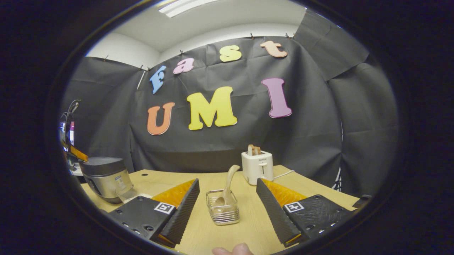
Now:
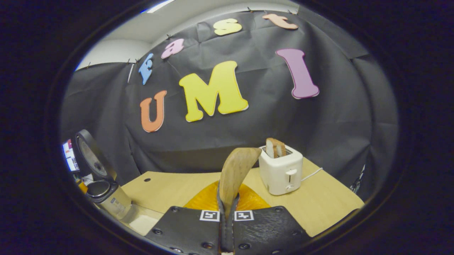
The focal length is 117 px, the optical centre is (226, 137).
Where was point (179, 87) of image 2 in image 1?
[186, 102]
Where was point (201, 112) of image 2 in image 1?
[202, 123]
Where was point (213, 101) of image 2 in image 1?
[212, 116]
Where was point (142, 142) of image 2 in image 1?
[144, 143]
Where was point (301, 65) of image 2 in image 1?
[279, 92]
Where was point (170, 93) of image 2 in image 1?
[177, 105]
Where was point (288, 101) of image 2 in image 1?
[266, 119]
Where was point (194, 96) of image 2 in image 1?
[197, 111]
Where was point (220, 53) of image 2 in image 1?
[221, 78]
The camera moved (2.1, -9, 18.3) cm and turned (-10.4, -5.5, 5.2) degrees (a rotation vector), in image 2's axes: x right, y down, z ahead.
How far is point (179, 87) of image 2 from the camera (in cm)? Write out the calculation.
In image 1: (186, 102)
Lens distortion: too large to triangulate
Depth ~ 61.9 cm
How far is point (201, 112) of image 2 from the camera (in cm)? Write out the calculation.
In image 1: (202, 123)
Lens distortion: too large to triangulate
Depth ~ 60.2 cm
